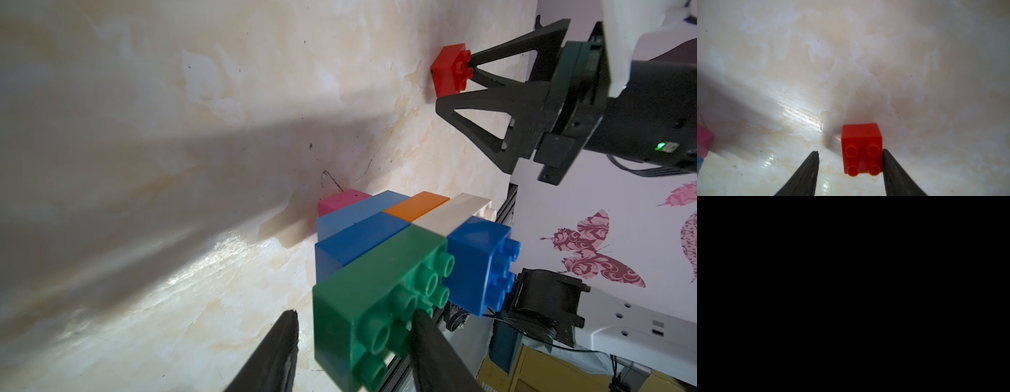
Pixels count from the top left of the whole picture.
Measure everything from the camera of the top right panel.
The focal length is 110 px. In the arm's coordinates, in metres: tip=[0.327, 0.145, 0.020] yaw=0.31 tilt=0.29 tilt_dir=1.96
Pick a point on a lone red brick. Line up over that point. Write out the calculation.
Lone red brick: pixel (862, 149)
Going straight down, the gripper lands at: (850, 157)
Offset right in the image ≈ 0.010 m
Offset up in the image ≈ 0.014 m
Image right, in the arm's axes = (cos(yaw), sin(yaw)) = (cos(0.31), sin(0.31)) = (0.952, 0.305)
Image up, in the arm's axes = (-sin(yaw), cos(yaw)) = (-0.305, 0.952)
Move = offset right × image right + offset up × image up = 0.010 × (0.952, 0.305) + 0.014 × (-0.305, 0.952) = (0.005, 0.016) m
Goal = tip + move = (0.327, 0.145) + (0.005, 0.016) = (0.332, 0.161) m
Distance to move = √(0.005² + 0.016²) = 0.017 m
Lined up before moving (within 0.02 m)? 0.017 < 0.02, so yes
